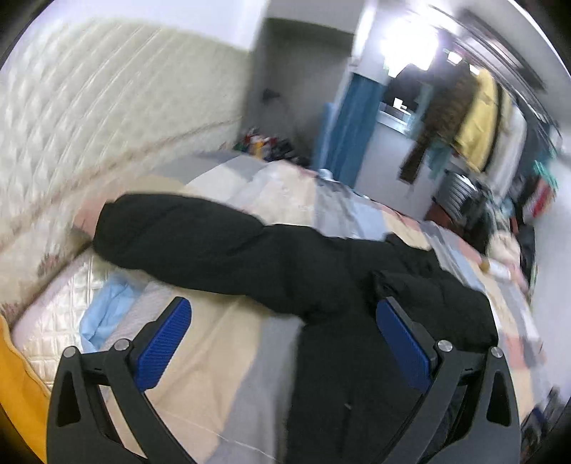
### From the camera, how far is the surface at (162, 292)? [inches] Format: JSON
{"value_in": 11.1}

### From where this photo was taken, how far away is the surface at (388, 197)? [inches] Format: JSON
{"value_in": 85.2}

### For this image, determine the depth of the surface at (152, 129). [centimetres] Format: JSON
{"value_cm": 45.0}

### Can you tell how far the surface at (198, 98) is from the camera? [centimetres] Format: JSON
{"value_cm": 56.7}

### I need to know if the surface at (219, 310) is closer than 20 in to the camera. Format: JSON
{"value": true}

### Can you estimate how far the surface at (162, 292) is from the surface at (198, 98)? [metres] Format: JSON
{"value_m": 0.602}

